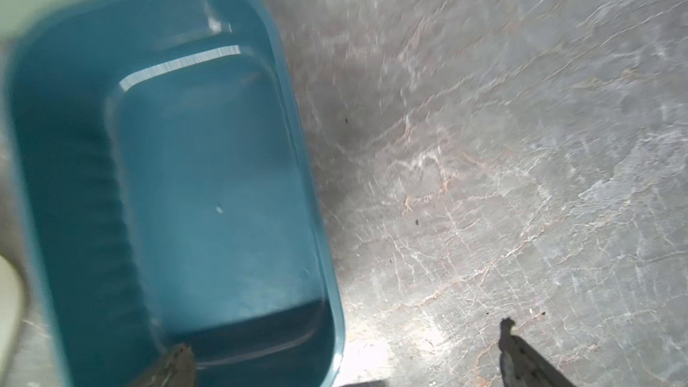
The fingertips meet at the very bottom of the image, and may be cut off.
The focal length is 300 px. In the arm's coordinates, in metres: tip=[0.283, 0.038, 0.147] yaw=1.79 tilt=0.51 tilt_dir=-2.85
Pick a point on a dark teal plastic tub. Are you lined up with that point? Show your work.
Dark teal plastic tub: pixel (175, 226)
Where the gripper would land: (353, 277)
Offset right in the image ≈ -0.139 m
Offset up in the image ≈ 0.035 m
Image right, in the arm's axes = (cos(yaw), sin(yaw)) = (cos(1.79), sin(1.79)) = (-0.217, 0.976)
Image up, in the arm's axes = (-sin(yaw), cos(yaw)) = (-0.976, -0.217)
Move = offset right * image right + offset up * image up = -0.139 * (-0.217, 0.976) + 0.035 * (-0.976, -0.217) = (-0.004, -0.143) m
New position = tip + move = (0.283, 0.038) + (-0.004, -0.143) = (0.279, -0.105) m
Length of the move = sqrt((-0.004)^2 + (-0.143)^2) = 0.143 m
Lined up (within 0.02 m)? 0.143 >= 0.02, so no
